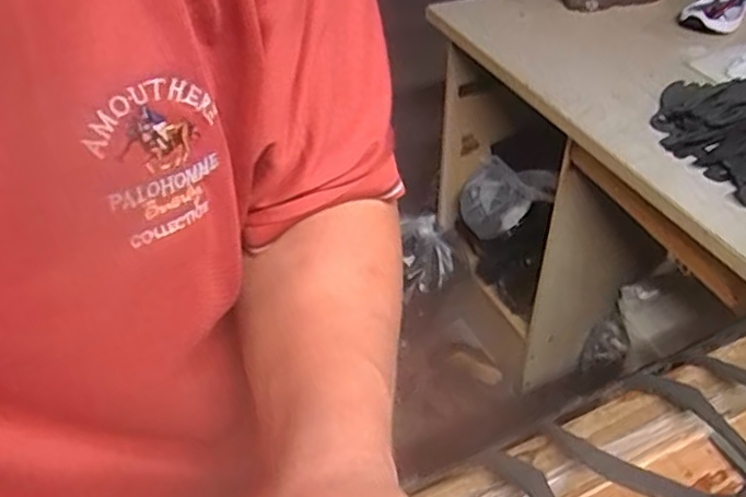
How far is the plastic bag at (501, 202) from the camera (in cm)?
145.5
